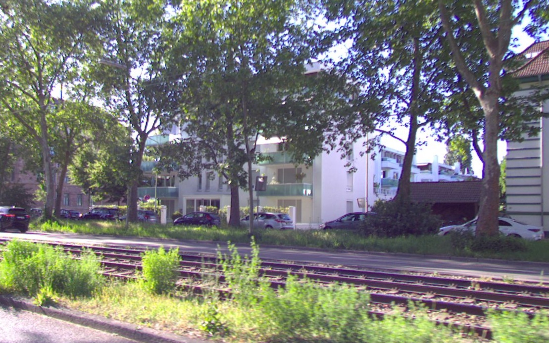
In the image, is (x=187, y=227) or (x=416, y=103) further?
(x=187, y=227)

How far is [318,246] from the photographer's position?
828 inches

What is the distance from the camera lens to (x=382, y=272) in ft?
37.9

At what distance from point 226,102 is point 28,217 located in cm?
1549

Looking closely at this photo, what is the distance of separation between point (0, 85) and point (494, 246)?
2810 cm

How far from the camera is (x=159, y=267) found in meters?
11.1

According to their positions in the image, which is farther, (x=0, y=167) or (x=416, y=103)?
(x=0, y=167)

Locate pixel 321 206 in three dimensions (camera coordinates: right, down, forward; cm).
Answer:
(405, 309, 4512)

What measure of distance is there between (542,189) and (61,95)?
3884 cm

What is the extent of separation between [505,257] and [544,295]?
8098 millimetres

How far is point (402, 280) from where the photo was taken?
446 inches

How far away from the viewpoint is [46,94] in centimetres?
3578

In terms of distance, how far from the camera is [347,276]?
11836mm

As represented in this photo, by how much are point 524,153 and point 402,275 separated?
97.3ft

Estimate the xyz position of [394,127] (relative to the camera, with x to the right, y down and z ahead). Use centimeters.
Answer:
(558, -200, 2444)

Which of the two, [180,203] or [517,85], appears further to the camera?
[180,203]

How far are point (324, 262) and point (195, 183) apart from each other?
4057 centimetres

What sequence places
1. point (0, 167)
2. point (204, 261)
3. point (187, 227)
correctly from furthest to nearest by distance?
point (0, 167) → point (187, 227) → point (204, 261)

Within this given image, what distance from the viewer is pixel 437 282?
1091 cm

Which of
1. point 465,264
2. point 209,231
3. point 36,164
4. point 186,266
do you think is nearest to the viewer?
point 186,266

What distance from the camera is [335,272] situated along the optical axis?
12.2m

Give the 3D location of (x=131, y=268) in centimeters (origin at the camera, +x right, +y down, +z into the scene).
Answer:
(-349, 230, 1168)

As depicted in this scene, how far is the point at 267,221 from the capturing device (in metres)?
31.8
